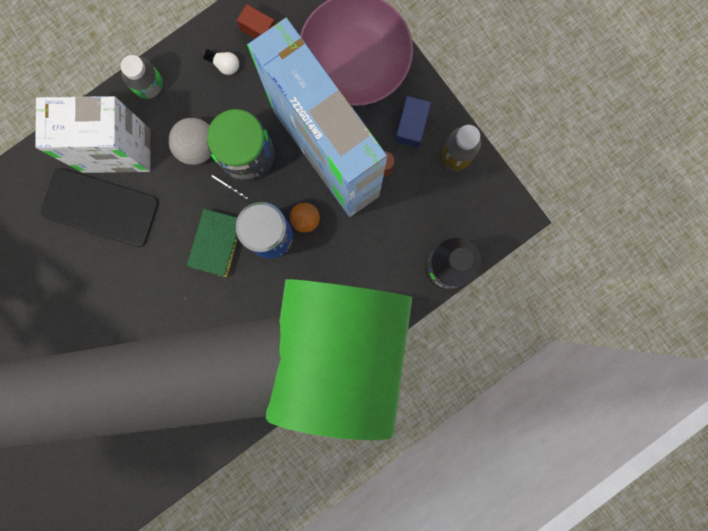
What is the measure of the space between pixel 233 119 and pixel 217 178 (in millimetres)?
132

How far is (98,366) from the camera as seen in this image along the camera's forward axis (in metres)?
0.51

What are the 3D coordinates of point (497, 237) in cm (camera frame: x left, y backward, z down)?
(-21.1, -112.1, -4.1)

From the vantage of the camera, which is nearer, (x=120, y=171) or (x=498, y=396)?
(x=120, y=171)

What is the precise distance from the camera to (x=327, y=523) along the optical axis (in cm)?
157.4

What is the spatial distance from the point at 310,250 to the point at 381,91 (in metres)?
0.25

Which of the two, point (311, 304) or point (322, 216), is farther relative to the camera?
point (322, 216)

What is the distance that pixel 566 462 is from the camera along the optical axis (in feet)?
3.18

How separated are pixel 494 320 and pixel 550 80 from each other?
0.57 meters

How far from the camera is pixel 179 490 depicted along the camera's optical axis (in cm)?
109.7

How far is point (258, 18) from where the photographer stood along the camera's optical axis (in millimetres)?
1102

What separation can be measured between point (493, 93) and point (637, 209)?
42.1 cm

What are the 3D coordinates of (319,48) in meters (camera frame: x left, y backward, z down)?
(0.051, -1.131, -0.322)

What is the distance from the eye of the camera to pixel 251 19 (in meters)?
1.10

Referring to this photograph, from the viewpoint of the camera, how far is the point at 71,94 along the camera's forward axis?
68.92 inches

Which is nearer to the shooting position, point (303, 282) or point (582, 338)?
point (303, 282)

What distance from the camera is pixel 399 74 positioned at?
1112 millimetres
